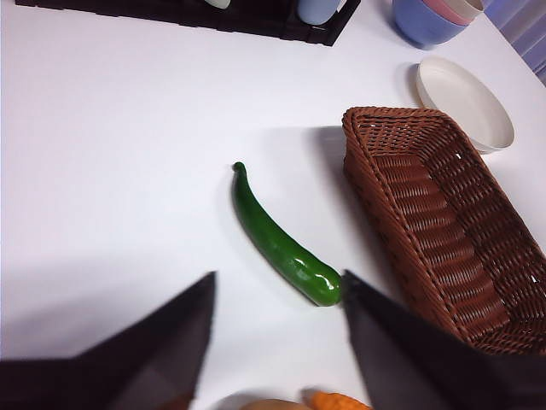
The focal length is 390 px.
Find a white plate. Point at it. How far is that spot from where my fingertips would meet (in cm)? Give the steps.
Where the fingertips would meet: pixel (279, 283), depth ≈ 13.3 cm
White plate: pixel (465, 102), depth ≈ 68.8 cm
Forward = object depth - fingertip depth = 68.8 - 13.3 = 55.5 cm
Right of the fingertips ≈ 32.8 cm
Down from the fingertips ≈ -20.8 cm
Distance = sqrt(forward^2 + right^2 + down^2) = sqrt(55.5^2 + 32.8^2 + (-20.8)^2) = 67.7 cm
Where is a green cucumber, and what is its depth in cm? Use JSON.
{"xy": [277, 240], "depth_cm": 32.8}
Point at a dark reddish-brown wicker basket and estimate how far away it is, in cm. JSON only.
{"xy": [444, 231], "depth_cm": 44.6}
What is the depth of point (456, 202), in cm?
46.9
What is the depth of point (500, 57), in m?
0.912
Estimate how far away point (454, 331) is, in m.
0.303
